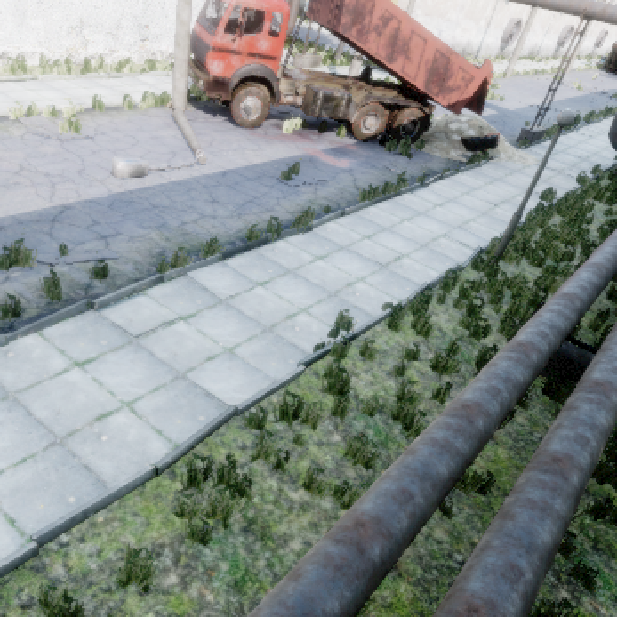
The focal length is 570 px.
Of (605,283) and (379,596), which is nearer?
(379,596)

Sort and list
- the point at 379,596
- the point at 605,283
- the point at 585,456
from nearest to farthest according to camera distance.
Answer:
the point at 379,596 < the point at 585,456 < the point at 605,283

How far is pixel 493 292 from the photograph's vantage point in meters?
12.6

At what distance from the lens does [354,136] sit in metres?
20.7

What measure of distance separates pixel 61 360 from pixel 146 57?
2053cm

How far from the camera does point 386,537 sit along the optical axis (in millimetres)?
4785

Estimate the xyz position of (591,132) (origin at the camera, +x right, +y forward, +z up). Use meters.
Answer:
(14.48, 32.82, 9.05)

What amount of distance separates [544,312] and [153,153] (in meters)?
10.6

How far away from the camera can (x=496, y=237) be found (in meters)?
14.3

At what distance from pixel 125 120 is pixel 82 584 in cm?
1511

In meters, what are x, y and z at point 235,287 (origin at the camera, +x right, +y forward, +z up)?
(-1.36, 10.18, 0.36)

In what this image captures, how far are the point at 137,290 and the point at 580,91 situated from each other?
4805 cm

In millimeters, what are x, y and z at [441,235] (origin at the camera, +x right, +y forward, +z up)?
(3188, 14844, 1747)

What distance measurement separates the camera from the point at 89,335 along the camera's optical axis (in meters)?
8.01

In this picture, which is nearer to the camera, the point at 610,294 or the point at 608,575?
the point at 608,575

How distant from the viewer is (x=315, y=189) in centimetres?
1564

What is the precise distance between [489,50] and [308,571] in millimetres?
56274

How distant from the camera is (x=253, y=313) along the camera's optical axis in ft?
31.6

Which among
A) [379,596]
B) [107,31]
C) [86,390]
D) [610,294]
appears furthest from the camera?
[107,31]

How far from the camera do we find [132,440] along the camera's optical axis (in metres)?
6.54

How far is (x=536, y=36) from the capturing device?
61200 millimetres

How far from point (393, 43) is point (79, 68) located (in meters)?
11.5
